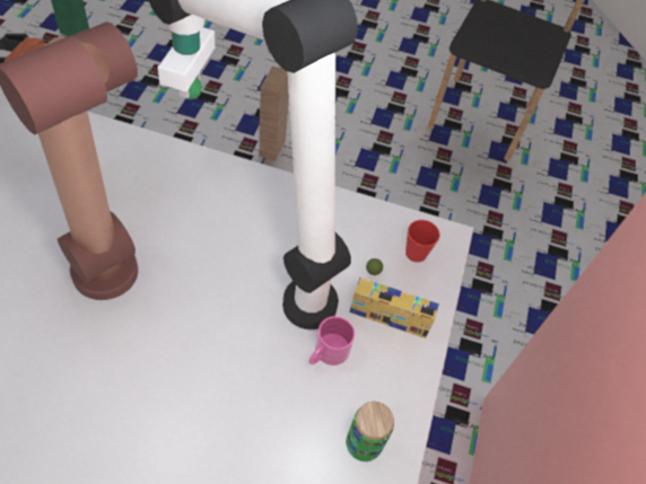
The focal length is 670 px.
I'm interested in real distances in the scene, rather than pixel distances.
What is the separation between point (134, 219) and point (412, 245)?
643 mm

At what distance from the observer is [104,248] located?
4.341ft

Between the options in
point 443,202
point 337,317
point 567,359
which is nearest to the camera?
point 337,317

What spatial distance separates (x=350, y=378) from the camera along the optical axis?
1.376m

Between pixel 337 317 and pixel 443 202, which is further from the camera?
pixel 443 202

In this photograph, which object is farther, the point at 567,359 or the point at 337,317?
the point at 567,359

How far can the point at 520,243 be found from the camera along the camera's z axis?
2.759m

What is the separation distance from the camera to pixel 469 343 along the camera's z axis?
2468mm

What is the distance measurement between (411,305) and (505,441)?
74.8 cm

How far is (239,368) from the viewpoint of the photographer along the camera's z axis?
1.366 metres

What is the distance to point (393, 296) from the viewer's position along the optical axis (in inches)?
54.97

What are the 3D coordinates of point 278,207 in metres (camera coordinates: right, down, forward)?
(-0.107, -0.084, 1.611)

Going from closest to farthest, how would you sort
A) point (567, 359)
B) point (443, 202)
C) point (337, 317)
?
point (337, 317) → point (567, 359) → point (443, 202)

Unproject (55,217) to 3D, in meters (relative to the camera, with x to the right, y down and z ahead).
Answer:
(-0.611, -0.057, 1.533)

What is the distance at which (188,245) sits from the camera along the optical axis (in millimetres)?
1524

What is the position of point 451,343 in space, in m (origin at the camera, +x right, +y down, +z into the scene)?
(0.475, 0.376, 2.461)

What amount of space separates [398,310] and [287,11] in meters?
0.709

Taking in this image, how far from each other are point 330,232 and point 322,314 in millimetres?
261

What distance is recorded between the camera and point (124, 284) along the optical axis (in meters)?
1.415

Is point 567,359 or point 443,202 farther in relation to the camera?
point 443,202

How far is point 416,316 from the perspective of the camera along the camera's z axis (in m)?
1.386

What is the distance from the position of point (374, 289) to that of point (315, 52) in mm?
621

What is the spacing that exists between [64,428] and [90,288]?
0.947ft
